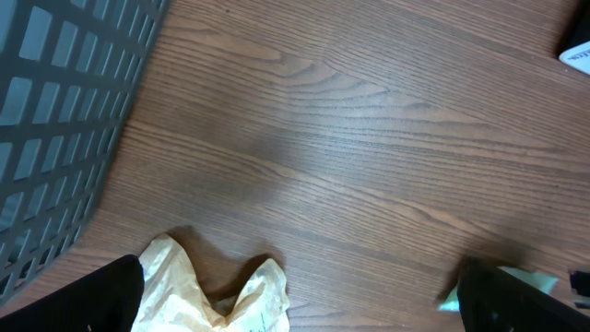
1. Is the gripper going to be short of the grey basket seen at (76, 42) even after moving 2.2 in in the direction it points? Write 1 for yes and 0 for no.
1
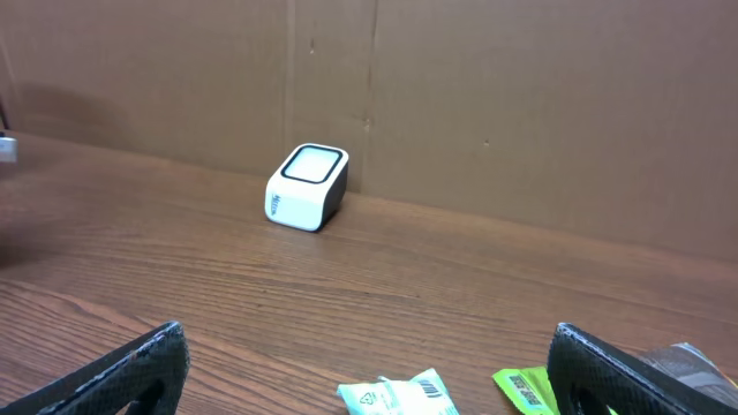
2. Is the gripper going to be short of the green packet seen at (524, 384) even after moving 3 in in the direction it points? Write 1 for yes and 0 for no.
1
